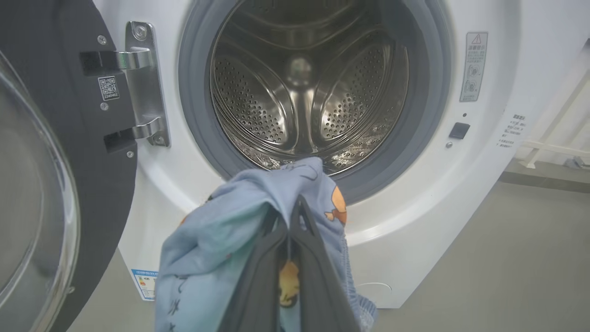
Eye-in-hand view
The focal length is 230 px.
**Question:** Please tell me whether the grey gasket at pixel (198, 115) or the washing machine door at pixel (69, 152) is farther from the camera.
**Answer:** The grey gasket

**Question:** The washing machine door at pixel (69, 152) to the point at (504, 157), how far?
**Answer:** Approximately 42.9 centimetres

**Question:** Tell me how far it is between the grey gasket at pixel (198, 115) and the point at (153, 133).
**Answer:** Approximately 5.0 centimetres

**Question:** In this picture, how far from the camera is the point at (153, 133)?
**Answer:** Approximately 23.5 centimetres

